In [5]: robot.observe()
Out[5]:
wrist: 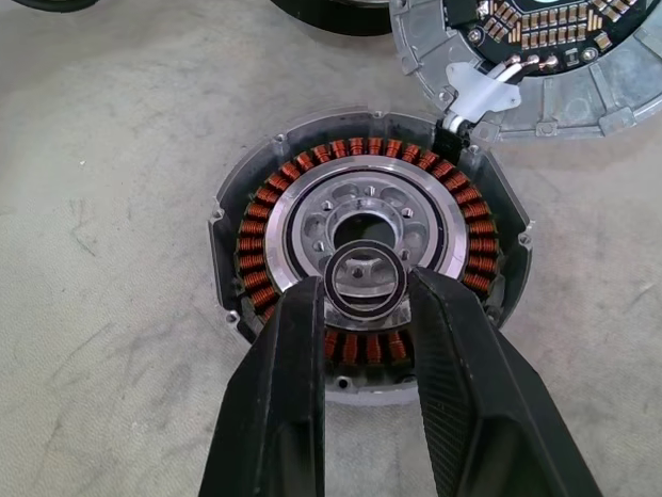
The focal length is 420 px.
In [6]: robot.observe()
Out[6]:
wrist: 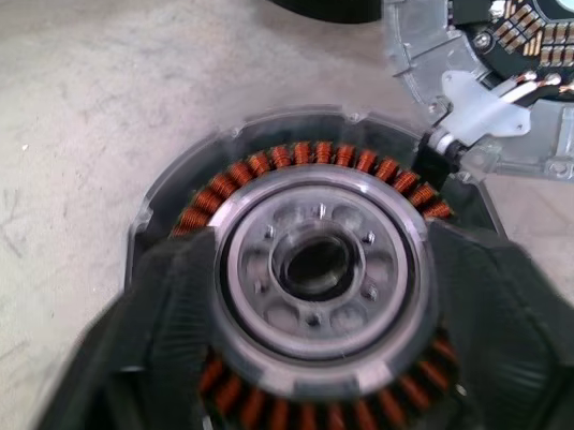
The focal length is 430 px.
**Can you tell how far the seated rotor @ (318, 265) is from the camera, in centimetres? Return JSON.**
{"estimate_cm": 11.1}

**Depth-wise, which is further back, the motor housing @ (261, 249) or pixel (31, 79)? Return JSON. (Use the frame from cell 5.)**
{"estimate": "pixel (31, 79)"}

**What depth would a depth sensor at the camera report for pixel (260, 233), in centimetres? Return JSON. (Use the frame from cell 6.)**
{"estimate_cm": 11.1}

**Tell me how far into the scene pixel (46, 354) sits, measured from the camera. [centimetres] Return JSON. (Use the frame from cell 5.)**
{"estimate_cm": 14.8}

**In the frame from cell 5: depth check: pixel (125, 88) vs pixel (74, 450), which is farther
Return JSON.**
{"estimate": "pixel (125, 88)"}

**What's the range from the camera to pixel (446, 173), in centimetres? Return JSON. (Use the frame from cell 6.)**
{"estimate_cm": 11.4}

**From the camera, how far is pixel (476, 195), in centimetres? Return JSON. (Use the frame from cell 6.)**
{"estimate_cm": 11.8}

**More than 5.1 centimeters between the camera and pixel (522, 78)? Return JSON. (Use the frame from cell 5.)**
{"estimate": true}

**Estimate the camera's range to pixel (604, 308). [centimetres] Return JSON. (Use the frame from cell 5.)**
{"estimate_cm": 13.8}

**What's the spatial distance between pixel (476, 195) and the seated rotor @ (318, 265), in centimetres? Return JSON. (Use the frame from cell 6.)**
{"estimate_cm": 4.9}

